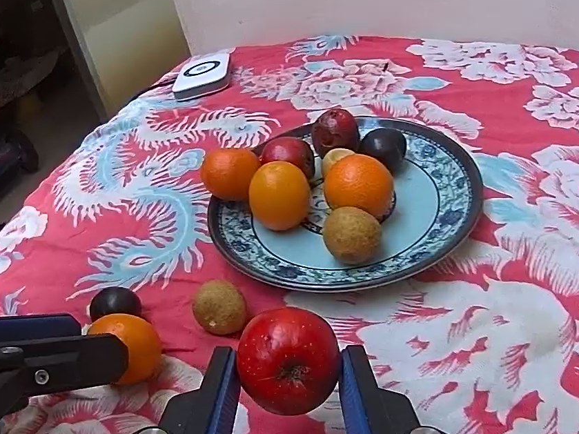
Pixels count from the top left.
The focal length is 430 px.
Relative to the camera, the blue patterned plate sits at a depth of 20.3 cm.
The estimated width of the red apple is 2.7 cm.
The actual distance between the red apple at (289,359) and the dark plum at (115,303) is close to 11.5 cm.
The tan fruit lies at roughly 17.4 cm from the camera.
